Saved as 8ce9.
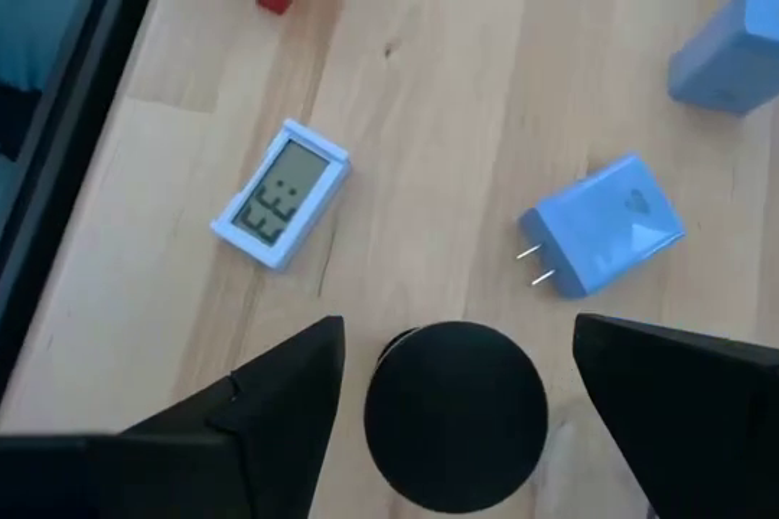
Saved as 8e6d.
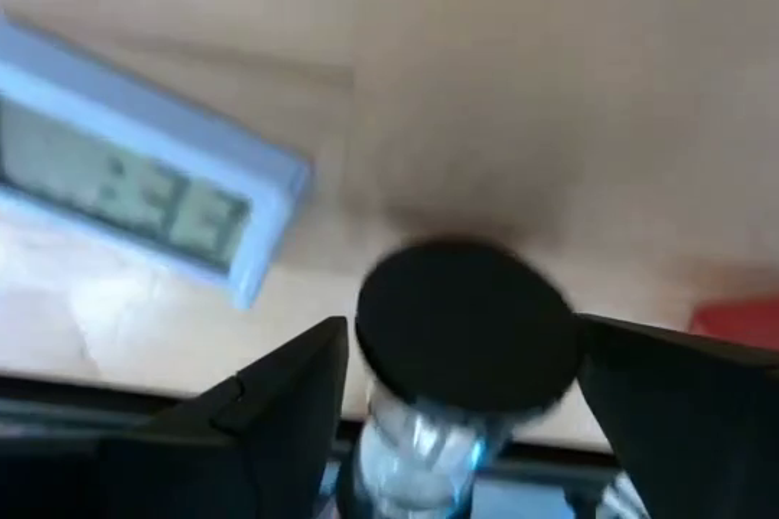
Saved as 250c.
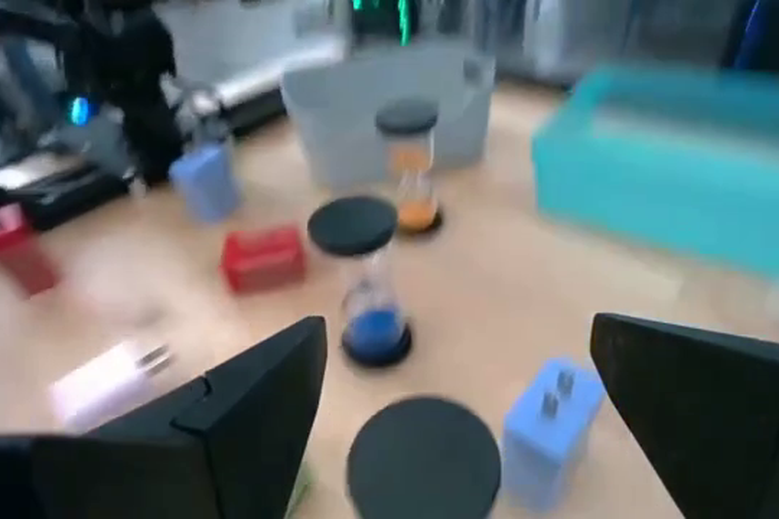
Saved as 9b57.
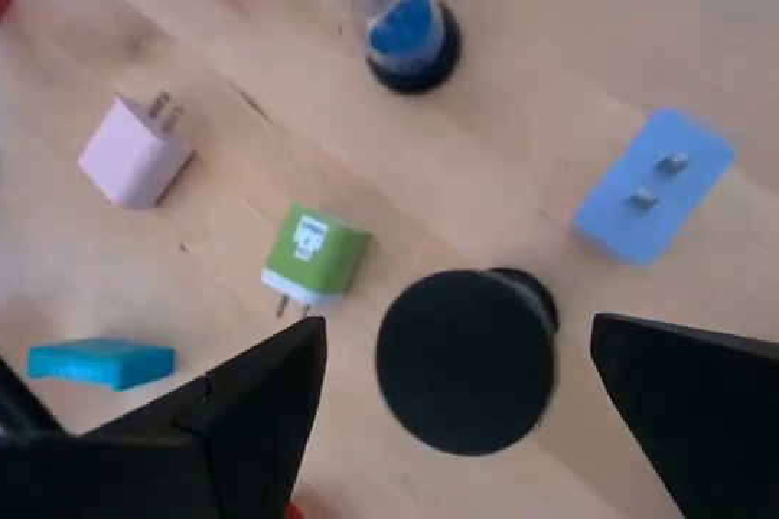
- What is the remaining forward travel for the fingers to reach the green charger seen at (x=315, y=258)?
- Estimated 3.7 inches.
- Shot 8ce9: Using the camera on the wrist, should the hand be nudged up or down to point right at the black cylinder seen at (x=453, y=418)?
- The answer is down.
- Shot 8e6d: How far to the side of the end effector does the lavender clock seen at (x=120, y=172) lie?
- Maybe 2.7 inches to the left.
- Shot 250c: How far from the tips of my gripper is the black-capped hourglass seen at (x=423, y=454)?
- About 2.1 inches from the black-capped hourglass seen at (x=423, y=454).
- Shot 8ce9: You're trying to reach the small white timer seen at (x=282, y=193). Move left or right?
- I'm going with left.
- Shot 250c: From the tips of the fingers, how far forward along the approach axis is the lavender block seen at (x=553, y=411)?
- I'd say 2.6 inches.
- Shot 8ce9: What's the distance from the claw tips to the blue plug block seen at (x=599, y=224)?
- 4.6 inches in a straight line.
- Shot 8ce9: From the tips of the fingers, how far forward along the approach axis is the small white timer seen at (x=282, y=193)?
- It's 4.4 inches.
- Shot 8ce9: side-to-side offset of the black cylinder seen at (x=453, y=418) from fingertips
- Something like 0.1 inches to the left.
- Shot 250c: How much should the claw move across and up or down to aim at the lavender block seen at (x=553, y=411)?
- 1.8 inches to the right and 3.0 inches down to line up with the lavender block seen at (x=553, y=411).
